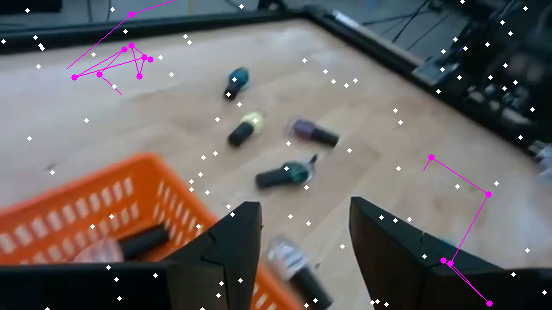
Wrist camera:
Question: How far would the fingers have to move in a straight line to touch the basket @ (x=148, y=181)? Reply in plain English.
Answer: Roughly 12.9 cm.

